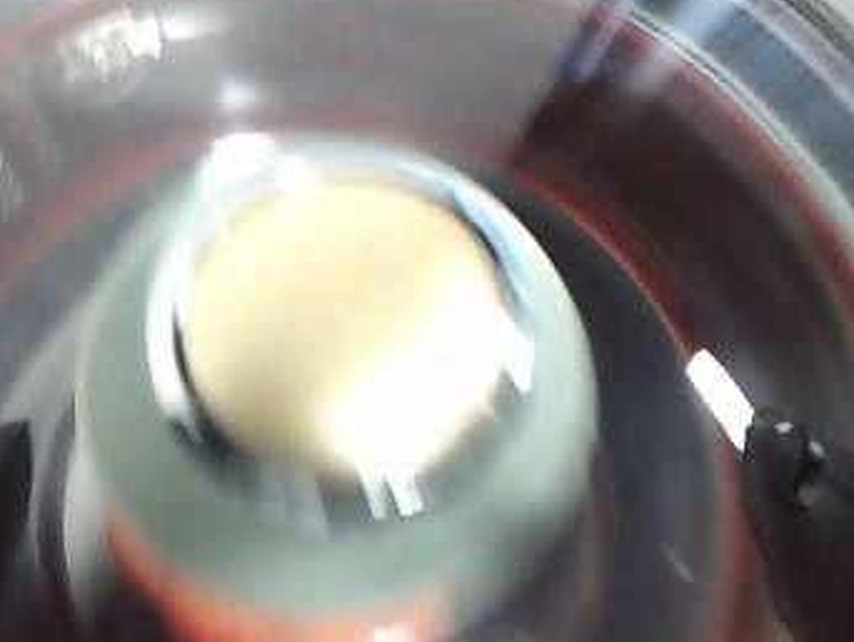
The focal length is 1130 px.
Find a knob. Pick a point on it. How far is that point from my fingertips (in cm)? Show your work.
Where the fingertips would meet: at (392, 452), depth ~ 13.3 cm
Knob: at (338, 370), depth ~ 13.6 cm
Forward = object depth - fingertip depth = 13.6 - 13.3 = 0.3 cm
Right of the fingertips ~ -0.6 cm
Down from the fingertips ~ -0.9 cm
Straight-line distance = sqrt(forward**2 + right**2 + down**2) = sqrt(0.3**2 + (-0.6)**2 + (-0.9)**2) = 1.1 cm
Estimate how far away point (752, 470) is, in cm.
14.3
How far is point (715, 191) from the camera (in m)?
0.24
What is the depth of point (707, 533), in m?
0.25
